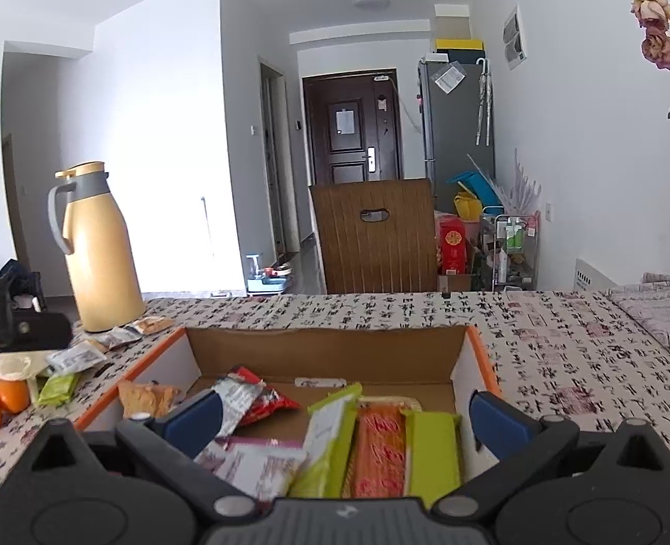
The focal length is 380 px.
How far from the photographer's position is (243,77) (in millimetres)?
2902

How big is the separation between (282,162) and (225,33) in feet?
5.583

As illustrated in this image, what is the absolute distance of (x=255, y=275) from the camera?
3041mm

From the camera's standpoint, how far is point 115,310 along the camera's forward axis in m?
0.624

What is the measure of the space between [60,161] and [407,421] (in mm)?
3984

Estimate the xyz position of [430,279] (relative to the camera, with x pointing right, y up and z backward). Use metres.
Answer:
(0.311, -0.021, -1.221)

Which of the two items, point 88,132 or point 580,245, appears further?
point 88,132

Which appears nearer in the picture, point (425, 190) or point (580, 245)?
point (425, 190)

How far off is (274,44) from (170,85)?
1.571 meters

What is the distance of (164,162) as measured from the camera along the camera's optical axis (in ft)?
8.996

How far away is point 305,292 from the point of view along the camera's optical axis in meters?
3.073

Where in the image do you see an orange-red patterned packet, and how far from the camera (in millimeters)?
(379, 452), 273 millimeters

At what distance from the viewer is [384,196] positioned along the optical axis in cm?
121.1

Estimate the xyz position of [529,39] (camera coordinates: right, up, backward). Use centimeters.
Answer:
(102.4, 128.9, -158.9)

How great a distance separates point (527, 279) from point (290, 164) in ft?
9.552

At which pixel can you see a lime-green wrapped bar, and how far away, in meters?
(432, 452), 0.257 meters

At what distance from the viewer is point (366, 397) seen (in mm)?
381

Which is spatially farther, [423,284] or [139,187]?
[139,187]

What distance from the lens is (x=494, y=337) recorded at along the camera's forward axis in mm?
482
